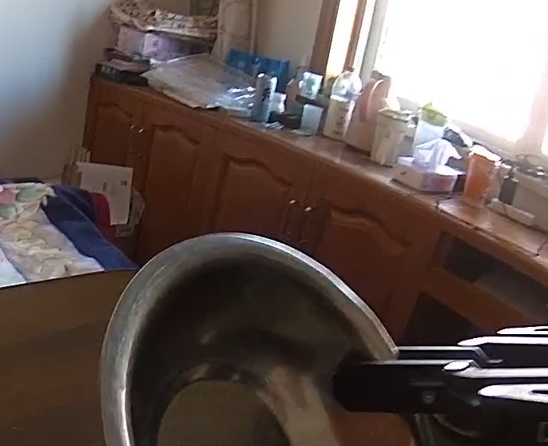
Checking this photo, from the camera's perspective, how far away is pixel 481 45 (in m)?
1.654

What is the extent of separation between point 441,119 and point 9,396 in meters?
1.423

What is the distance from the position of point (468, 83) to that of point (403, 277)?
0.728 m

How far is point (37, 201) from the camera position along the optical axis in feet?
4.216

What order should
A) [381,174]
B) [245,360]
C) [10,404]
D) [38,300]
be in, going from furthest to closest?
[381,174] → [38,300] → [10,404] → [245,360]

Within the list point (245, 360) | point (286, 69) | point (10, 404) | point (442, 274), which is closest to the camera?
point (245, 360)

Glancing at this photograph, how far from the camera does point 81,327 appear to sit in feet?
1.402

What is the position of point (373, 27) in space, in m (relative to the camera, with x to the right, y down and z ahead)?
(0.342, -0.649, 1.887)

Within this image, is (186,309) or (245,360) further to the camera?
(245,360)

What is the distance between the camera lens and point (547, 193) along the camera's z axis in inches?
55.80

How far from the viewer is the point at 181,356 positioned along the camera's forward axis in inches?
7.32

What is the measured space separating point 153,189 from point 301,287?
5.811 feet

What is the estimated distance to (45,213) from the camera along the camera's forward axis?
1263mm

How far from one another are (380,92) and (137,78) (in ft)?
2.820

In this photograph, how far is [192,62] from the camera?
75.56 inches

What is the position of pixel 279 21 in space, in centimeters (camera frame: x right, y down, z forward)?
(4.3, -69.7, 198.4)

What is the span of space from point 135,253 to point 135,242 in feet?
0.128

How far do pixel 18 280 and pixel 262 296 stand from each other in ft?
2.954

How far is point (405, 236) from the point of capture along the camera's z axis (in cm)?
130.5

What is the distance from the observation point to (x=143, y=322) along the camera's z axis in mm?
155

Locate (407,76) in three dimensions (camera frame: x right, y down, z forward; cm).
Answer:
(43.3, -47.4, 183.9)

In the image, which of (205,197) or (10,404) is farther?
(205,197)

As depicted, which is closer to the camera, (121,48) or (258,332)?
(258,332)
